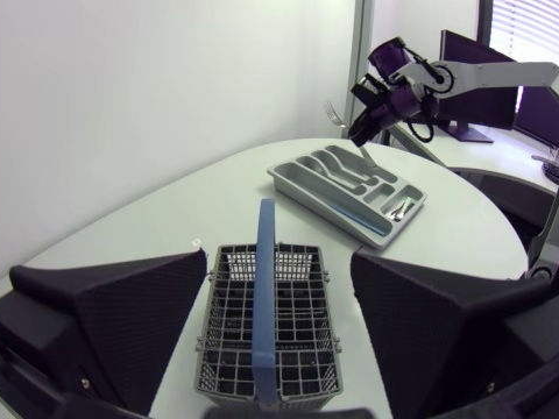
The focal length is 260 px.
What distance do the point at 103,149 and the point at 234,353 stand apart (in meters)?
0.578

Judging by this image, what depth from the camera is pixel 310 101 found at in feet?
3.665

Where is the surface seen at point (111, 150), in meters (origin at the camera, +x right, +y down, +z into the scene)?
(-0.433, -0.142, 0.566)

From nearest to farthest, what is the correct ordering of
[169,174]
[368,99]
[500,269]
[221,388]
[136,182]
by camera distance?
1. [221,388]
2. [368,99]
3. [500,269]
4. [136,182]
5. [169,174]

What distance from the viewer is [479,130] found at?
131.8 cm

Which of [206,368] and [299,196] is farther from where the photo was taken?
[299,196]

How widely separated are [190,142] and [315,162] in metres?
0.381

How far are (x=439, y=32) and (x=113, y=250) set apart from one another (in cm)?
236.7

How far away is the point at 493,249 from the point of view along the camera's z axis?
509 mm

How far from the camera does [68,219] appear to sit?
52.7 cm

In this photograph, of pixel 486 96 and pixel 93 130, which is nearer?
pixel 93 130

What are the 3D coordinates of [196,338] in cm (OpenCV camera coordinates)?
(-13.4, 20.9, 37.6)

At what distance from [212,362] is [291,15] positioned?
1052 millimetres

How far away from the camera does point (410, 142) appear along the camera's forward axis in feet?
3.755

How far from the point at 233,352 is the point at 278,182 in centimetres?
48.9

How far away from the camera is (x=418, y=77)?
0.309m

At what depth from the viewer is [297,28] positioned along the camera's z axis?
0.850 metres

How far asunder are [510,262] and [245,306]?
25.23 inches

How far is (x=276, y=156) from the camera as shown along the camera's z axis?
87.8 cm

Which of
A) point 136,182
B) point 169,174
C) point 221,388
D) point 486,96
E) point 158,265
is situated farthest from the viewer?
point 486,96

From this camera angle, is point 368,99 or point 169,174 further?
point 169,174

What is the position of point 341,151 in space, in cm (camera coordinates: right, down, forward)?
(20.1, -18.5, 82.1)

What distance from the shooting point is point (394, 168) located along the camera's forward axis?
0.834 m
